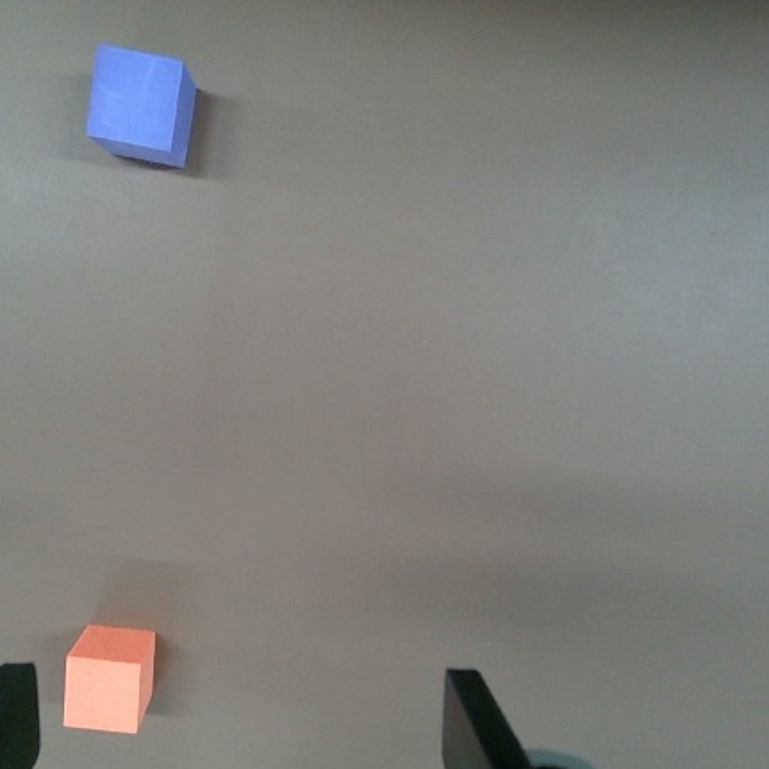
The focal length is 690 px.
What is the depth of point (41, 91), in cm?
52.5
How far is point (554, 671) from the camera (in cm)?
61.2
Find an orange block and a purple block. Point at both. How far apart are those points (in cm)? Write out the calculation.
Orange block: pixel (111, 677), depth ~ 55.3 cm
Purple block: pixel (141, 102), depth ~ 47.2 cm
Difference across the image ~ 42.6 cm
Depth difference = 55.3 - 47.2 = 8.1 cm
Distance = sqrt(difference across the image**2 + depth difference**2) = sqrt(42.6**2 + 8.1**2) = 43.4 cm
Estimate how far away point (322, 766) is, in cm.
63.1
